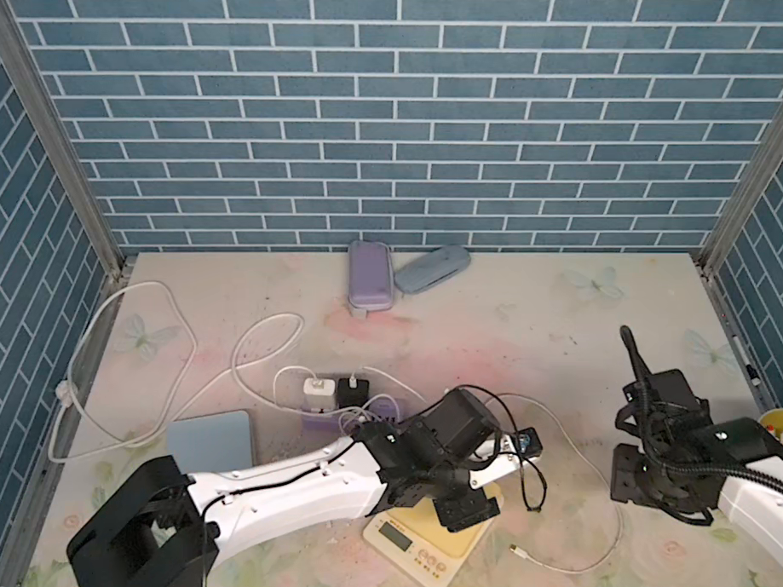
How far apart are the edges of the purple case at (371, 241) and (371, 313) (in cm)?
16.7
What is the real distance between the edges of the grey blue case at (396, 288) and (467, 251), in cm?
16.4
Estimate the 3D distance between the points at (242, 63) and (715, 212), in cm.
89.7
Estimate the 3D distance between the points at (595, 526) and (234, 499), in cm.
60.8
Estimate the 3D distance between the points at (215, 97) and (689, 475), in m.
0.863
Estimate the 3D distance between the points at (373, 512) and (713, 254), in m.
0.973
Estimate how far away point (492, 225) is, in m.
1.206
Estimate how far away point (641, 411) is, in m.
0.671
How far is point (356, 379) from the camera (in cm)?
94.1
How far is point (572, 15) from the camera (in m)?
0.906
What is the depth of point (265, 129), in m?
1.048
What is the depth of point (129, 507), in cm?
46.6
